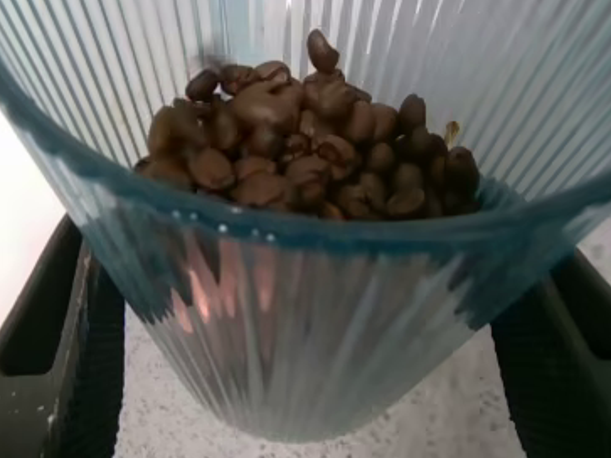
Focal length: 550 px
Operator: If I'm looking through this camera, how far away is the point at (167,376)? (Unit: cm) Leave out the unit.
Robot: 38.4
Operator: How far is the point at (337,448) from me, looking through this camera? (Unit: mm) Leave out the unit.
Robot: 297
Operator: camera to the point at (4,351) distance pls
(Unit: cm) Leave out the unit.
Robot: 7.5
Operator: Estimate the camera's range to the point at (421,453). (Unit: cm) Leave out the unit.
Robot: 27.1
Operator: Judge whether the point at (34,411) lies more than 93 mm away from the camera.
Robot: nope
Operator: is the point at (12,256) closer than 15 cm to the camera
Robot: nope
